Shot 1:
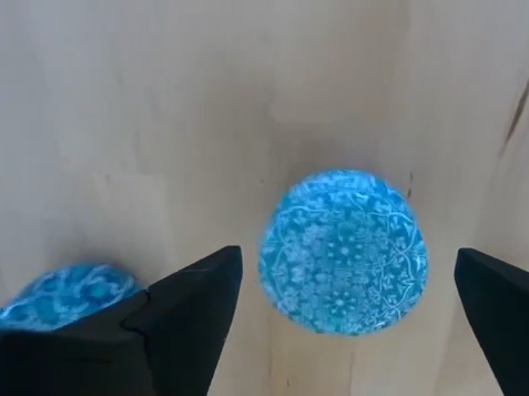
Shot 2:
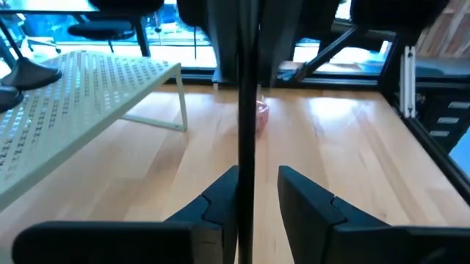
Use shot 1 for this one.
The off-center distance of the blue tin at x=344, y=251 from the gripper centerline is 1mm to the left.
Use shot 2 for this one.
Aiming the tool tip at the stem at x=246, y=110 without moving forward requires 7mm to the left and 36mm up.
